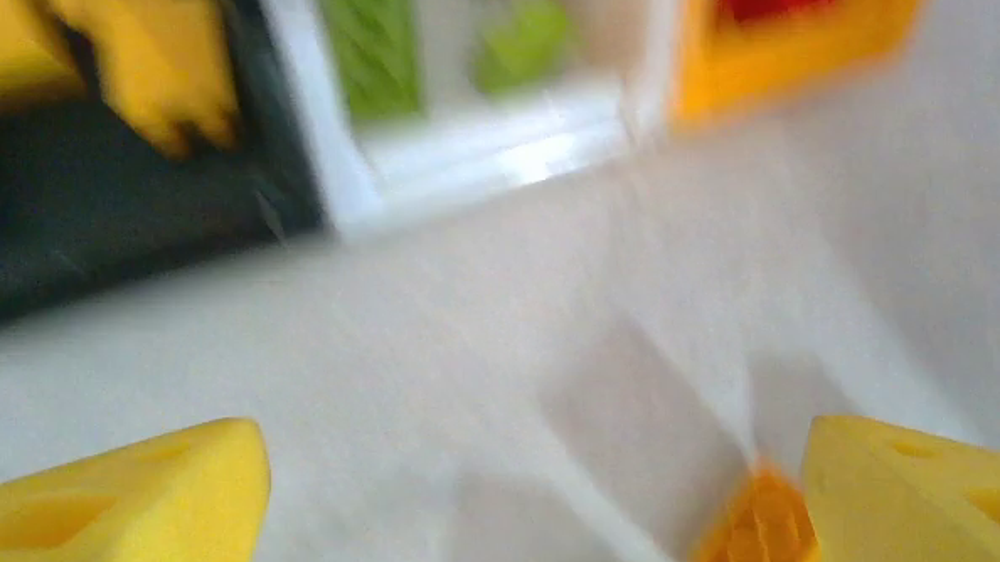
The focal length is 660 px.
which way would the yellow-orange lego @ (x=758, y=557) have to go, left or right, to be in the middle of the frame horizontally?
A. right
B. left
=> B.
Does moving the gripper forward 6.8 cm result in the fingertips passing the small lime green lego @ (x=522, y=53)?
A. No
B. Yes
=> A.
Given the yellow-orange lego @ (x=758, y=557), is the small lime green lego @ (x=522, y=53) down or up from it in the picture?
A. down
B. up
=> B.
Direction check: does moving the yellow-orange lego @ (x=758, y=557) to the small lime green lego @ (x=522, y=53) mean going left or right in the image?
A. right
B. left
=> B.
